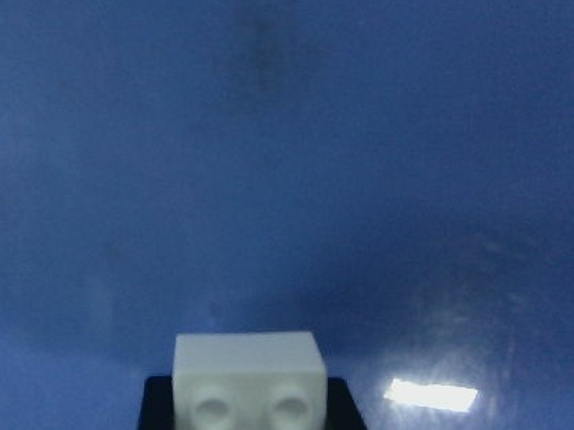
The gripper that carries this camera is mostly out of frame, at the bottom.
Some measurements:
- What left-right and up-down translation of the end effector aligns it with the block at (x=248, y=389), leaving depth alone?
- left 0.002 meters, up 0.016 meters
